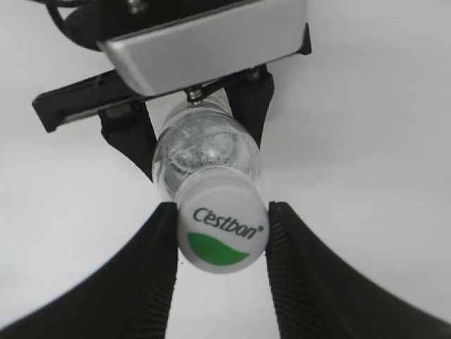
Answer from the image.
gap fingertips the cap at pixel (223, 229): 0.011 m.
